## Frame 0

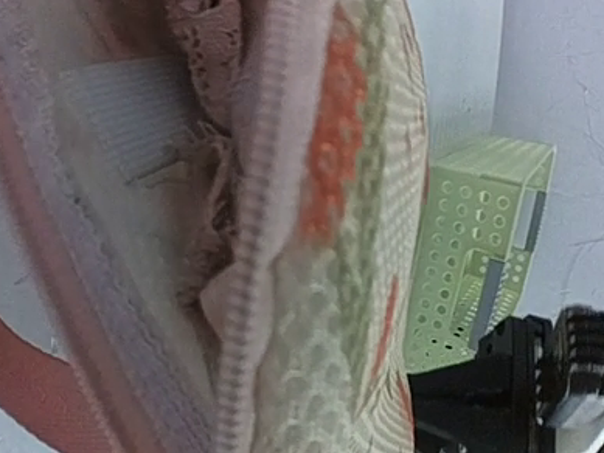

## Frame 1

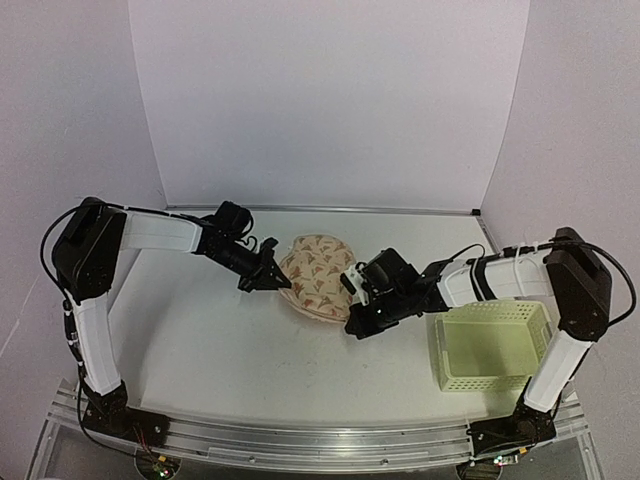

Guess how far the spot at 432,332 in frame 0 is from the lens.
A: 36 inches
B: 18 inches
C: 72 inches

B

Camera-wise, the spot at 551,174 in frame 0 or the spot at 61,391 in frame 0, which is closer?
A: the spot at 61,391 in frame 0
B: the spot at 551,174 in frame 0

A

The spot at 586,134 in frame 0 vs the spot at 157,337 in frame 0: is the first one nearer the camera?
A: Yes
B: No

B

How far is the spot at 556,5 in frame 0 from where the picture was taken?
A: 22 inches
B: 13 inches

A

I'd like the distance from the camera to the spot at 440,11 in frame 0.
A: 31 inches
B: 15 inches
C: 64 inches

B

